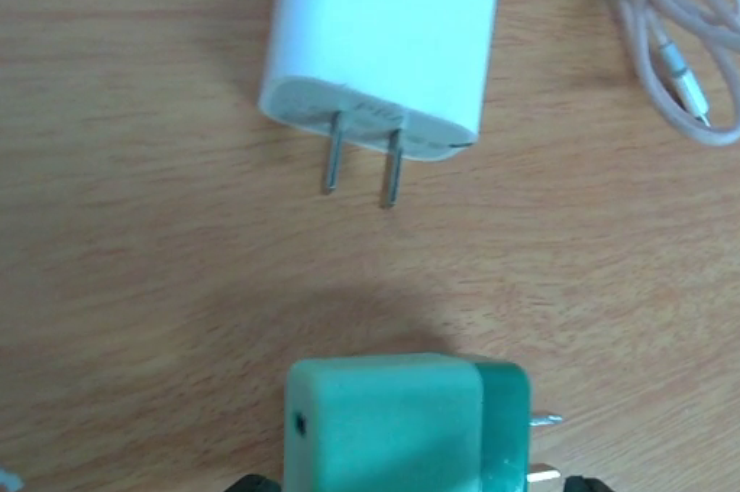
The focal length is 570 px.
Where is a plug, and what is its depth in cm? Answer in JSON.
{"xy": [409, 471], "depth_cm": 9.7}
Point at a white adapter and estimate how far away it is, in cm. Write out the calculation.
Pixel: (380, 47)
Edges: (266, 60), (484, 91)
Size in pixels = √((484 - 266)² + (91 - 60)²) = 220 px
Actual size ≈ 4.2 cm
Depth = focal length × actual size / size in pixels = 570 × 4.2 / 220 = 10.9 cm
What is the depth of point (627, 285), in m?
0.161
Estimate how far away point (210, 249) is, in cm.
11.3
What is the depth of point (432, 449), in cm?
9.9
